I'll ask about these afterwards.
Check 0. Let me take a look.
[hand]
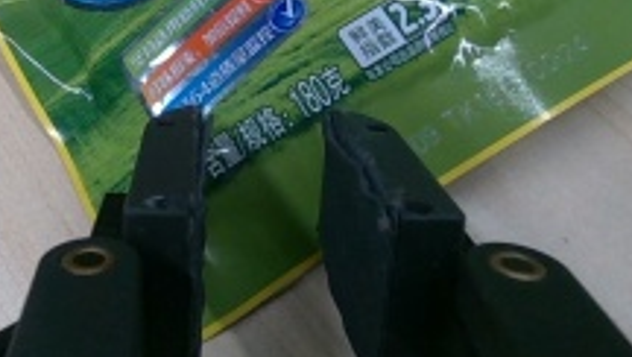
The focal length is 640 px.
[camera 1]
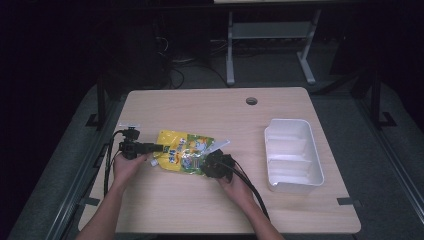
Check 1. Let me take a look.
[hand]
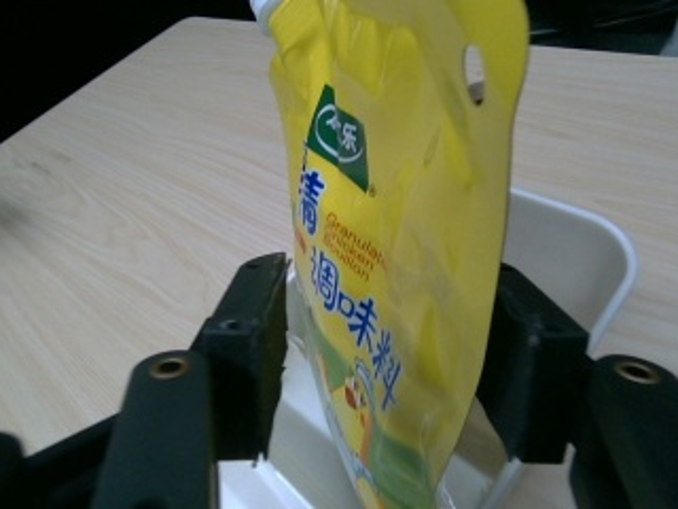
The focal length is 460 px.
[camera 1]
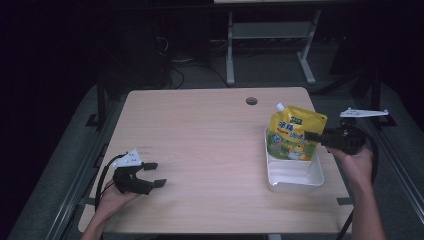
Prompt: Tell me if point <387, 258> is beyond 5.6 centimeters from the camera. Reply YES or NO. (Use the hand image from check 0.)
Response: YES

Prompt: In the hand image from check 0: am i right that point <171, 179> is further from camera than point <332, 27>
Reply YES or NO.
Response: NO

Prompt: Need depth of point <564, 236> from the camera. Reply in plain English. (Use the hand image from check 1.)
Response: The camera sees point <564, 236> at a depth of 19.0 centimeters.

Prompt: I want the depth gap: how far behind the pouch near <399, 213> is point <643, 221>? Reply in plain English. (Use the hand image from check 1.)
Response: The depth of point <643, 221> exceeds that of the pouch near <399, 213> by 19.2 centimeters.

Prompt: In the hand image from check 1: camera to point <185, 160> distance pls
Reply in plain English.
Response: The distance between the lens and point <185, 160> is 44.8 centimeters.

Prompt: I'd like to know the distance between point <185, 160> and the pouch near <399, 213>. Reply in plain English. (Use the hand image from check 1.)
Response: A string stretched from point <185, 160> to the pouch near <399, 213> would measure 40.7 centimeters.

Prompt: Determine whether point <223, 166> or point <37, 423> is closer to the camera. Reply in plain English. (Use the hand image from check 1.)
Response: Looking at point <223, 166> and point <37, 423>, what sits nearer the lens is point <37, 423>.

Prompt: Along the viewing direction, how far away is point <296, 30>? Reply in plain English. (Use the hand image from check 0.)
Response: The camera sees point <296, 30> at a depth of 11.2 centimeters.

